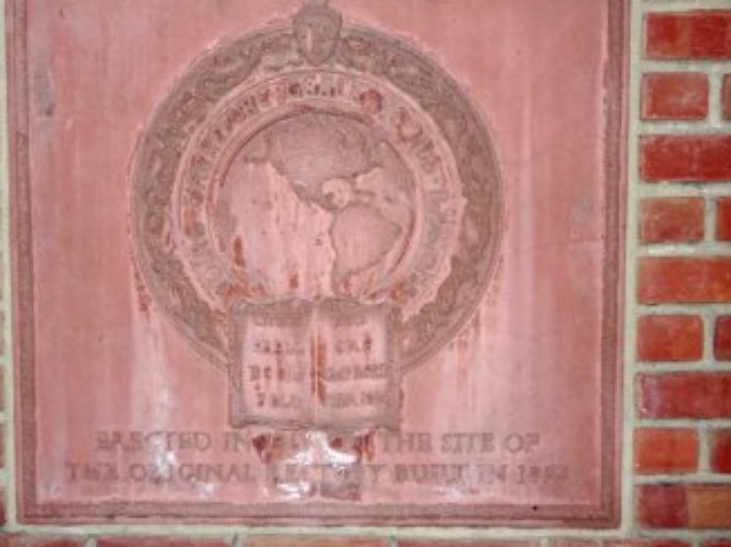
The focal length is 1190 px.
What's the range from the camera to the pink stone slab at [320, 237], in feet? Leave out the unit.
5.4
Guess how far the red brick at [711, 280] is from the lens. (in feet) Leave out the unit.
5.4
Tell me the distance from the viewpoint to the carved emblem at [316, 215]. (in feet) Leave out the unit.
5.4
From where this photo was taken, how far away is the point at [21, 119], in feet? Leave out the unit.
5.4
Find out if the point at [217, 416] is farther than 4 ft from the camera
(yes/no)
yes
